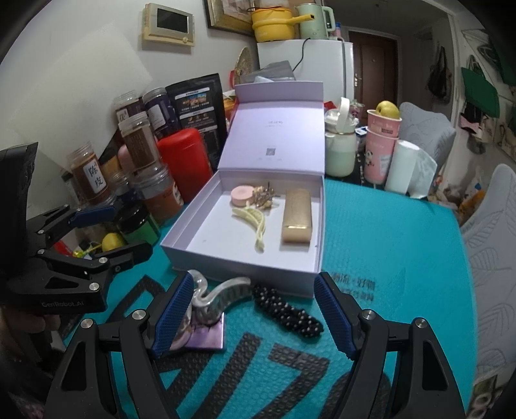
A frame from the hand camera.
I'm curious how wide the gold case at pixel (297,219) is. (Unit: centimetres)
Approx. 4.3 cm.
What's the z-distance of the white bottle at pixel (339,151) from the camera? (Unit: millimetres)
Approx. 402 mm.
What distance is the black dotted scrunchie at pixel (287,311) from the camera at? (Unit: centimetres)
Approx. 20.7 cm.
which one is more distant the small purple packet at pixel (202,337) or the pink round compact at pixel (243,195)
The pink round compact.
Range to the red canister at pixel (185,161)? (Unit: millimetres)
Approx. 371 mm.
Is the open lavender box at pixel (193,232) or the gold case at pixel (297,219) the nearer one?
The gold case.
